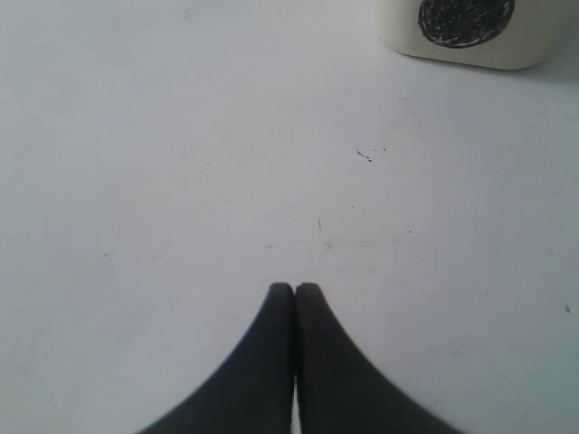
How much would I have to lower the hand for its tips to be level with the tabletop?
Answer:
10.1 centimetres
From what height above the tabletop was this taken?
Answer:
21.0 centimetres
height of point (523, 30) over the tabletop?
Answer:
4.5 centimetres
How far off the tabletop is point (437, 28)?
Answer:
3.7 centimetres
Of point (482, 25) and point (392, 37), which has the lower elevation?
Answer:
Point (392, 37)
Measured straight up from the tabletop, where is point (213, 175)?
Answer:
0.0 centimetres
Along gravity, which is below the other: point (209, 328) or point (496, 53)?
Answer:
Point (209, 328)
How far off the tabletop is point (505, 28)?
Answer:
4.5 centimetres
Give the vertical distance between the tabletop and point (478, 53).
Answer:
2.0 centimetres
